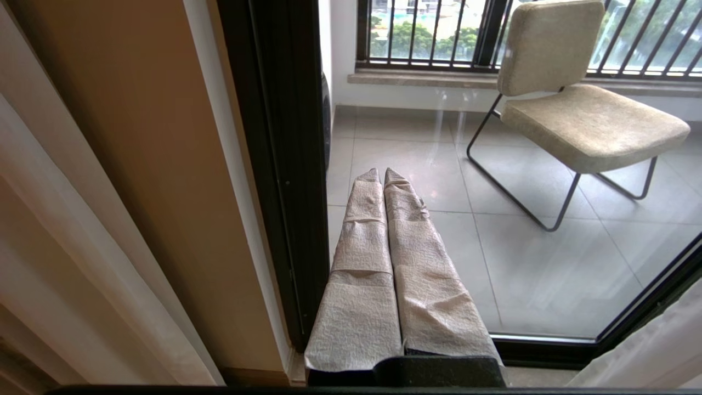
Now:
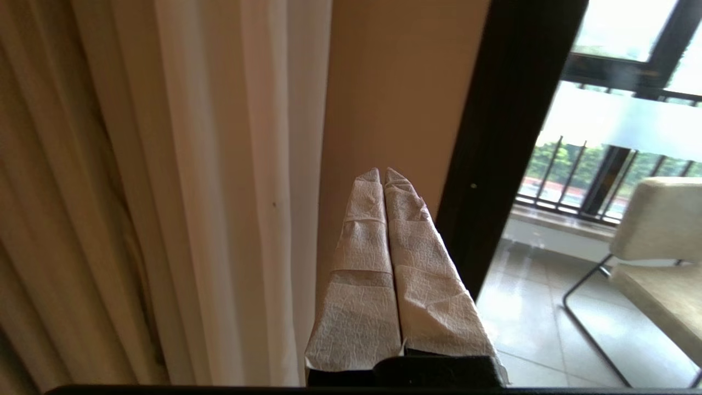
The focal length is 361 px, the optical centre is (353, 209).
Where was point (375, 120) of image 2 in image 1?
out of view
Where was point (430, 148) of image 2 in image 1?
out of view
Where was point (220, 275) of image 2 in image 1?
out of view
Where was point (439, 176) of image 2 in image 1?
out of view
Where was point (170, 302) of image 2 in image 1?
out of view
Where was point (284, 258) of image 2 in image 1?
out of view
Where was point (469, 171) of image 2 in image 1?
out of view
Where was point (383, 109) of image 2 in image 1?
out of view
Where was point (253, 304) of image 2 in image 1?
out of view
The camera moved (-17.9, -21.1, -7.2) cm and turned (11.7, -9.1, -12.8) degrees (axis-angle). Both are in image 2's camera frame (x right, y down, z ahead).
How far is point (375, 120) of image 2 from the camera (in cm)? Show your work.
Same point in image 1: out of view, so can't triangulate
Depth by eye ~ 44.5 cm
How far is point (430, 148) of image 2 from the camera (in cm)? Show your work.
Same point in image 1: out of view, so can't triangulate
Depth by eye ~ 44.1 cm
